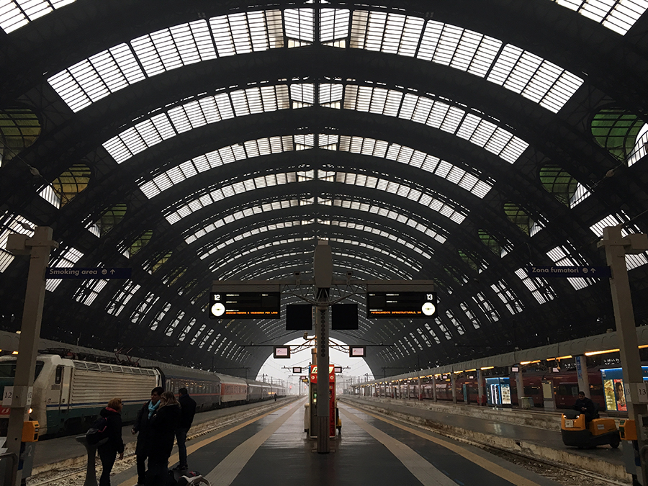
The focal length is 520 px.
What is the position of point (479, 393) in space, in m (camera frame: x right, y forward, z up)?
(16.04, 53.12, -15.48)

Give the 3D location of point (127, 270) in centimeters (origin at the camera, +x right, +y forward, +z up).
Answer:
(-543, 1423, -75)

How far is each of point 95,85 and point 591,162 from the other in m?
31.5

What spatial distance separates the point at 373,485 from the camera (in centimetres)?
1075

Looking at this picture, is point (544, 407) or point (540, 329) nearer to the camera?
point (544, 407)

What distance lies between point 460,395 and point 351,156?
36.2 metres

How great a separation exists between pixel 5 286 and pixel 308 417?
1165 inches

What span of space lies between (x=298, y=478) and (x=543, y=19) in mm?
26107

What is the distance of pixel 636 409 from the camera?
429 inches

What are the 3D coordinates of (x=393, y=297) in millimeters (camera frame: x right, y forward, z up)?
(2296, 17062, -1785)

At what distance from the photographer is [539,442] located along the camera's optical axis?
61.5 feet

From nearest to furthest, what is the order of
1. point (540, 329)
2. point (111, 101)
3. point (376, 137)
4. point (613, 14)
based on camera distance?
point (613, 14), point (111, 101), point (376, 137), point (540, 329)

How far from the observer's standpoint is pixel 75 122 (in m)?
32.9

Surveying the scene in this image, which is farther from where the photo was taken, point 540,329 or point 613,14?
point 540,329

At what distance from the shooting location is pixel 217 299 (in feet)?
55.6

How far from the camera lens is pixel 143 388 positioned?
112ft

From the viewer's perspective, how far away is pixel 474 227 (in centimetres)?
5238

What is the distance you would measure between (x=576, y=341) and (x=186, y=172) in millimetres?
33780

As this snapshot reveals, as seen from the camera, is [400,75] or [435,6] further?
[400,75]

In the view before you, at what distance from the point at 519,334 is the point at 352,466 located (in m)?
54.0

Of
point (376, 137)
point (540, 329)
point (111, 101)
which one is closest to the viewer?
point (111, 101)

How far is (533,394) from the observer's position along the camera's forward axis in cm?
4678

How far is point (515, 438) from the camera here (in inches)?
758
